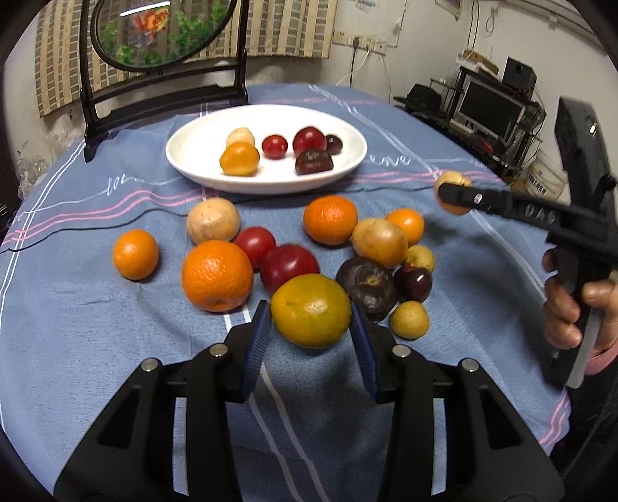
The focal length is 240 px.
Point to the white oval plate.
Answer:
(192, 169)

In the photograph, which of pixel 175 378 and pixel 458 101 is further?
pixel 458 101

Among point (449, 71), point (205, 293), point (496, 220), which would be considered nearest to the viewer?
point (205, 293)

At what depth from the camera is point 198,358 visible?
71mm

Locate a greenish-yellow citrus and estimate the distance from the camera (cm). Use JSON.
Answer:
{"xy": [310, 311], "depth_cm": 11.1}

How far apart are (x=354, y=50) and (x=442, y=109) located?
679mm

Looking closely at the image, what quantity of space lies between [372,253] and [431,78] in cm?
155.9

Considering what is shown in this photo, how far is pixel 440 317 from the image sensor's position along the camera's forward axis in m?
0.157

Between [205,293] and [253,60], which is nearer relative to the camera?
[205,293]

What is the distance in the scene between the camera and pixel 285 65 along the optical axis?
901mm

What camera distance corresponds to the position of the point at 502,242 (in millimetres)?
229

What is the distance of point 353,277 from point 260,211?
0.111m

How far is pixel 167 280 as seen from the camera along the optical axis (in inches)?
6.15

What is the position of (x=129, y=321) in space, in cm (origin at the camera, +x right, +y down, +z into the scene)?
(-12.1, 5.2, 12.0)

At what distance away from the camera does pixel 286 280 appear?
0.452ft

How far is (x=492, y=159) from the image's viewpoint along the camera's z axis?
2.490ft

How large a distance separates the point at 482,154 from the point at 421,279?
1.057m

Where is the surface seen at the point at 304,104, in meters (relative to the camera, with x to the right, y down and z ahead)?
(-0.009, -0.306, 0.453)

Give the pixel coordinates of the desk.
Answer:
(76,329)

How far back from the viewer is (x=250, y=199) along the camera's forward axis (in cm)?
22.5
